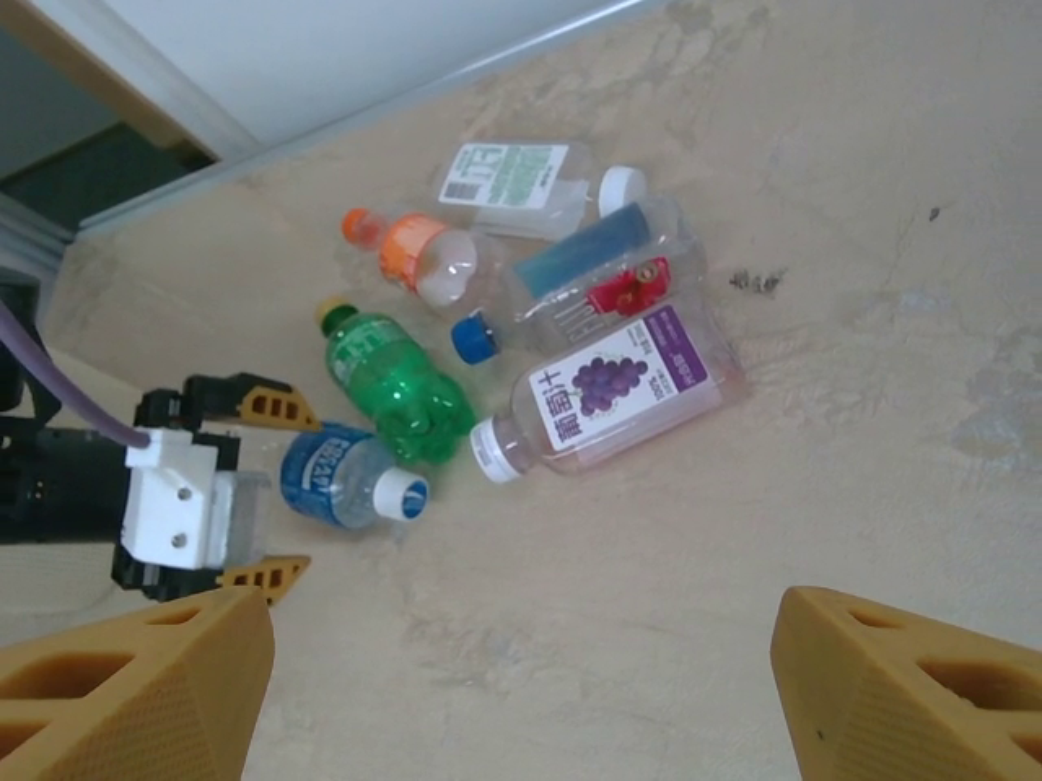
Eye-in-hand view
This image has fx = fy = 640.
The white cap at <399, 492> vs the green bottle: smaller in real life is the white cap.
Seen from the camera, the offset of the white cap at <399, 492> from the green bottle at <420, 414> is 0.01m left, 0.05m down and 0.00m back.
